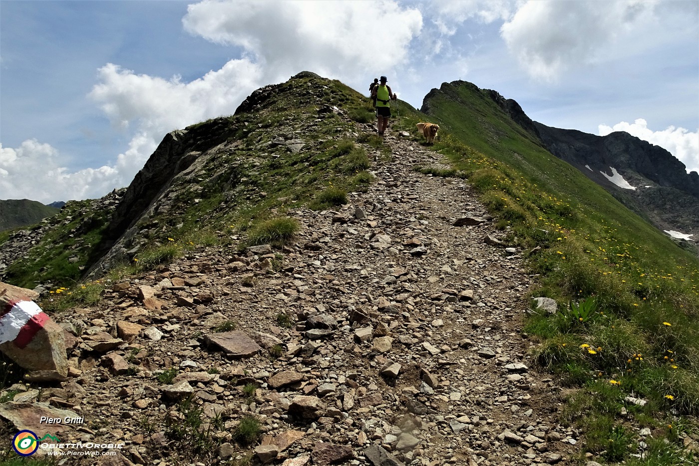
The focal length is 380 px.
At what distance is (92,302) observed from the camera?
7.98 metres

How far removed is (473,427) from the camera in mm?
5637

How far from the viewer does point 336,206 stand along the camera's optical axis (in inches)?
568

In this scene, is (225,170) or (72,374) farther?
(225,170)

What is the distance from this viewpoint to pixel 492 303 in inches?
345

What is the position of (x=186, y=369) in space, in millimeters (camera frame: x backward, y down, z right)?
(-6277, 2259, -2683)

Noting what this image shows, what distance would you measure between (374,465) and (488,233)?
8.69 m

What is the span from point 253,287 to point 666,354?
8365 millimetres

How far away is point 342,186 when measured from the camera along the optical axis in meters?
15.9

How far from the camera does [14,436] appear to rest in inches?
172

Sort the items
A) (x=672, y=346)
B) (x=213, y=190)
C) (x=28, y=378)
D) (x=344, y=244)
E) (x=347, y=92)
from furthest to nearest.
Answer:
(x=347, y=92), (x=213, y=190), (x=344, y=244), (x=672, y=346), (x=28, y=378)

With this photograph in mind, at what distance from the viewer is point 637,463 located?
4621mm

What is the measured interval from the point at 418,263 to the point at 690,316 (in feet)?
20.7

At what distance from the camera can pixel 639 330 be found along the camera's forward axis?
7.22 m

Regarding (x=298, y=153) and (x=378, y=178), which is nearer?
(x=378, y=178)

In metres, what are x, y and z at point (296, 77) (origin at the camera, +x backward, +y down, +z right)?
(-39.56, -16.21, -5.48)

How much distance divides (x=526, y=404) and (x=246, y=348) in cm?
481

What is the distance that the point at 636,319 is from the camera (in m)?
7.54

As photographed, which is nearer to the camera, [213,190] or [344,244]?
[344,244]

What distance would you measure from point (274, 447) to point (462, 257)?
25.0ft

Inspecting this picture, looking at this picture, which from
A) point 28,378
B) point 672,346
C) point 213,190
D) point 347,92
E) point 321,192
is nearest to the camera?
point 28,378

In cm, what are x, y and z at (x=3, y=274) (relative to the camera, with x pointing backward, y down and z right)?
(-3194, 352, -2909)

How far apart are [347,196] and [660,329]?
1049cm
